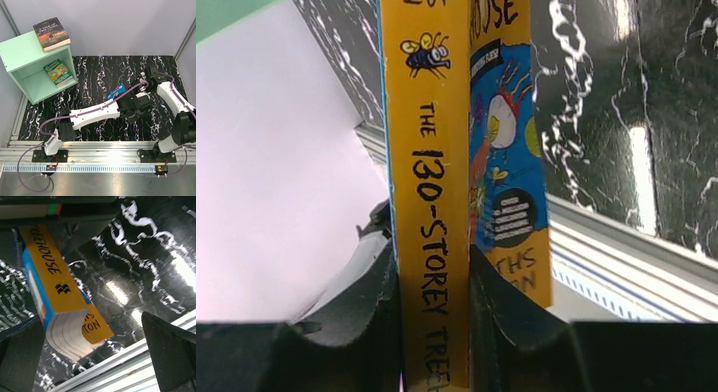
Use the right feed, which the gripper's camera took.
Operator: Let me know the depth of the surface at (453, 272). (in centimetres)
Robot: 10.4 centimetres.
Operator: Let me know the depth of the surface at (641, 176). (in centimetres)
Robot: 31.3 centimetres.
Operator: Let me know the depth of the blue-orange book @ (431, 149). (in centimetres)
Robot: 9.2 centimetres.
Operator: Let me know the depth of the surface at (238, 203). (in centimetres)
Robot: 77.2 centimetres.
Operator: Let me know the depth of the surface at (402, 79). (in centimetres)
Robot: 8.6 centimetres.
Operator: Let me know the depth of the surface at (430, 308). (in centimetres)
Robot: 10.6 centimetres.
